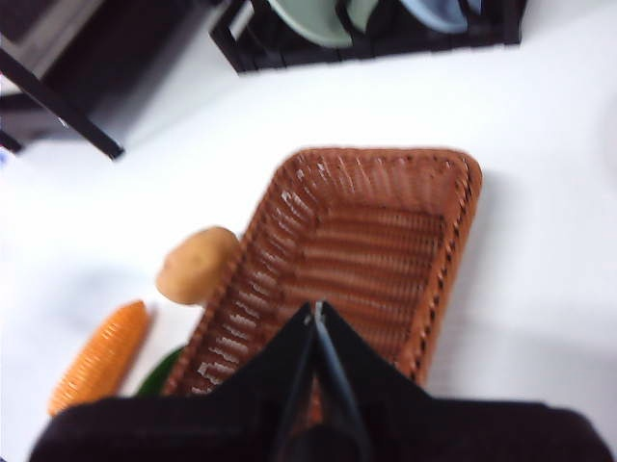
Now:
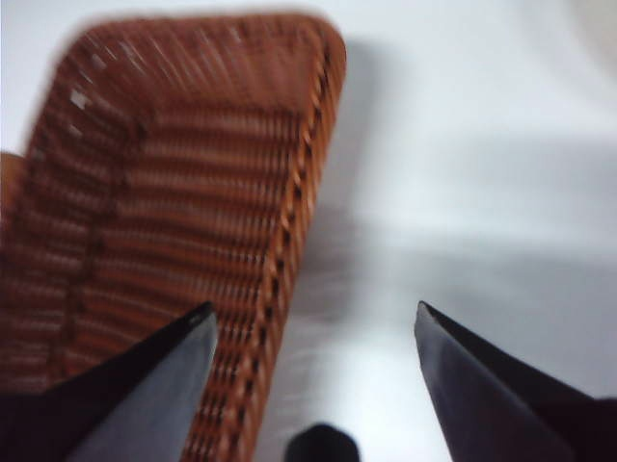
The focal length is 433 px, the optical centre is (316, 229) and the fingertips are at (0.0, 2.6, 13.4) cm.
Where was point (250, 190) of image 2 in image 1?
[398, 264]
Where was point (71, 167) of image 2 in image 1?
[274, 239]
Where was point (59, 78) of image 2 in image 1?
[276, 181]
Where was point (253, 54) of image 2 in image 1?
[411, 174]
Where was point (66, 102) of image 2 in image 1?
[278, 196]
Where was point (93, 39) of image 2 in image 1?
[301, 160]
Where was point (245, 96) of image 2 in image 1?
[397, 202]
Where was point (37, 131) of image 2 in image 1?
[261, 212]
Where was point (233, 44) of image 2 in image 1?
[398, 167]
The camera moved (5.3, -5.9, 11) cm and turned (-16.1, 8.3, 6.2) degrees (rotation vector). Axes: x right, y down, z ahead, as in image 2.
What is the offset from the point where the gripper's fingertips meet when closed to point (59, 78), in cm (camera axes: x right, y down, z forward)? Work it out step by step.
Same point in image 1: (276, 181)
Lens distortion: small
Corrected for the turn = (276, 181) rotated by (16.1, -8.3, -6.2) degrees = (193, 56)
Shift in x = 193 - 59 = 134 px
Pixels from centre = 193 - 316 = -123 px
Depth = (focal length * move right - pixels from centre * move ahead) / shift = (433 * 5.3 - (-123) * 11) / 134 = (2294.9 - (-1353)) / 134 = 3647.9 / 134 = 27.2 cm
Right of the camera = (x - centre x) * depth / focal length = (59 - 316) * 27.2 / 433 = -16.1 cm
Down from the camera = (y - centre y) * depth / focal length = (78 - 229) * 27.2 / 433 = -9.5 cm
From the fingertips = (right, down, depth) - fingertips = (-16.1, -9.5, 27.2) - (0.0, 2.6, 13.4) = (-16.1, -12.1, 13.8) cm
Is that point where the fingertips would close? no
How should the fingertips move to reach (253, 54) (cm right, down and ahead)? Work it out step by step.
Same point in image 1: (411, 174)
Lens distortion: small
Corrected for the turn = (411, 174) rotated by (16.1, -8.3, -6.2) degrees = (338, 37)
Shift in x = 338 - 253 = 85 px
Pixels from centre = 338 - 316 = 22 px
Depth = (focal length * move right - pixels from centre * move ahead) / shift = (433 * 5.3 - 22 * 11) / 85 = (2294.9 - 242) / 85 = 2052.9 / 85 = 24.2 cm
Right of the camera = (x - centre x) * depth / focal length = (253 - 316) * 24.2 / 433 = -3.5 cm
Down from the camera = (y - centre y) * depth / focal length = (54 - 229) * 24.2 / 433 = -9.8 cm
From the fingertips = (right, down, depth) - fingertips = (-3.5, -9.8, 24.2) - (0.0, 2.6, 13.4) = (-3.5, -12.4, 10.8) cm
Is that point where the fingertips would close? no
